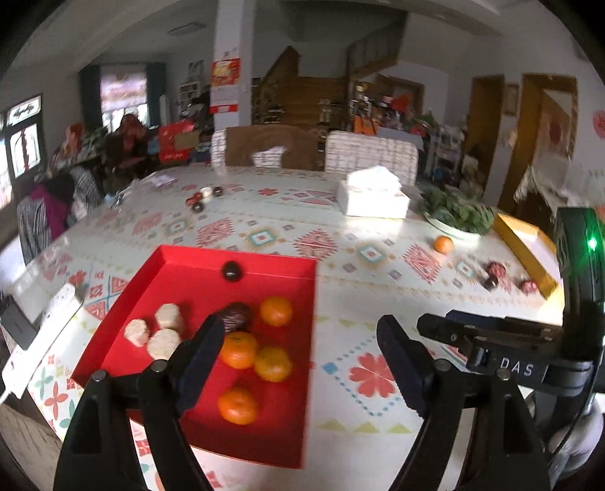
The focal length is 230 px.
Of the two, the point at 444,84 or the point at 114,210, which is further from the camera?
the point at 444,84

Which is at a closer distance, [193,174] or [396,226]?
[396,226]

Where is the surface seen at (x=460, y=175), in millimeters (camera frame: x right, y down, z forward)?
(2561, -1274, 2950)

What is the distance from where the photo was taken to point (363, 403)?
0.173m

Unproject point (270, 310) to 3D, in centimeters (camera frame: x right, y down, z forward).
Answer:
(-3.1, 5.5, 22.7)

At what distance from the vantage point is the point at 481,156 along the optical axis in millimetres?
2422

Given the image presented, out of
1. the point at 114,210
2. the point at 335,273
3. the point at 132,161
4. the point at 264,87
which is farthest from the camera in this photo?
the point at 264,87

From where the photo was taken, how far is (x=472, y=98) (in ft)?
7.550

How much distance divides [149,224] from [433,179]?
3.941 m

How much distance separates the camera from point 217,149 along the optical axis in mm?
902

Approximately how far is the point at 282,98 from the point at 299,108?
0.405 metres

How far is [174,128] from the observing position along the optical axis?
2.104 metres

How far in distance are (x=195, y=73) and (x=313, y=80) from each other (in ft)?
12.038

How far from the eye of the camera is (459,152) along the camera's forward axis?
2.920m

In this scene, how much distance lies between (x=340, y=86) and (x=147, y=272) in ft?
13.833

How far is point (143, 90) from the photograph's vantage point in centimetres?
379.3

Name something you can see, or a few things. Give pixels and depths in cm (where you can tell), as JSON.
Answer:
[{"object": "dark wrinkled fruit", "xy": [236, 316], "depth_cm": 21.8}, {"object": "small dark round fruit", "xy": [231, 270], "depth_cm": 27.9}, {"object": "yellow box", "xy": [523, 246]}, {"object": "red tray", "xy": [295, 434], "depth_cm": 14.8}, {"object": "white tissue box", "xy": [373, 196], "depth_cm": 43.5}, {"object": "white power strip", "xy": [41, 340]}]

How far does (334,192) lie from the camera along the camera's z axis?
0.572 meters
